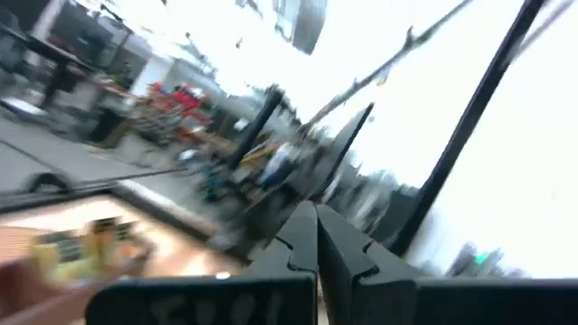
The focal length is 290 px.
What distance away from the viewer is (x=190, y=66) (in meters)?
4.141

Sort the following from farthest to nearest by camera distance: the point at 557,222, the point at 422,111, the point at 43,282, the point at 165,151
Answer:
the point at 165,151, the point at 422,111, the point at 557,222, the point at 43,282

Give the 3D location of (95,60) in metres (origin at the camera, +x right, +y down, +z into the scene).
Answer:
(-2.431, -1.293, 3.585)

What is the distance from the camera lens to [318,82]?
143.91 inches

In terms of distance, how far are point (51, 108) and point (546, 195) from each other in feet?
16.544

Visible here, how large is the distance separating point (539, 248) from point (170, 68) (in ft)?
14.909

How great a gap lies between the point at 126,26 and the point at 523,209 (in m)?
4.897

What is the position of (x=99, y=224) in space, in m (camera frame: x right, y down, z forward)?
(-0.269, 0.083, 0.407)

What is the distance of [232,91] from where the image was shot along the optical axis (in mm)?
4093

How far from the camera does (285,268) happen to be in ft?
0.199

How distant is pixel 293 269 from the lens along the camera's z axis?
2.38 inches

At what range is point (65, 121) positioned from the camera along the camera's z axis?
3.559m

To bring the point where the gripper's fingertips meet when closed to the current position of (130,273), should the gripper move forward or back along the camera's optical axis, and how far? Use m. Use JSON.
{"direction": "forward", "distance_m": 0.299}

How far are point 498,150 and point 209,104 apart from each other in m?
3.479

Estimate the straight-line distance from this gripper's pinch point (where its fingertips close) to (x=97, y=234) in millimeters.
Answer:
402

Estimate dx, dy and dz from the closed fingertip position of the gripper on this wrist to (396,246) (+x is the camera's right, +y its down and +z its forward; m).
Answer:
(0.260, 0.189, 0.643)

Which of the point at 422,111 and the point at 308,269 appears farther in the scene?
the point at 422,111

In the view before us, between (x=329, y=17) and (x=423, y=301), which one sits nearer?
(x=423, y=301)

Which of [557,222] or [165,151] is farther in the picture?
[165,151]

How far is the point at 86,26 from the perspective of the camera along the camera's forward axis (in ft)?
11.294

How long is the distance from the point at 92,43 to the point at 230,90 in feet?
5.677

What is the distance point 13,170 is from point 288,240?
2.924m

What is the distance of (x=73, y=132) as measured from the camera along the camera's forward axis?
359.3 cm

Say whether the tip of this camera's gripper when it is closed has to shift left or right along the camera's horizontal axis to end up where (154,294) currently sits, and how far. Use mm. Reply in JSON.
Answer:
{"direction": "left", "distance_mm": 27}

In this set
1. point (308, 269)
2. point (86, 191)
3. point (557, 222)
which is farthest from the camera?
point (557, 222)

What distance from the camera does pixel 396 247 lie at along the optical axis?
752 millimetres

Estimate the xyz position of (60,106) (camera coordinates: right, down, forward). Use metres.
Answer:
(-2.846, -0.728, 3.555)
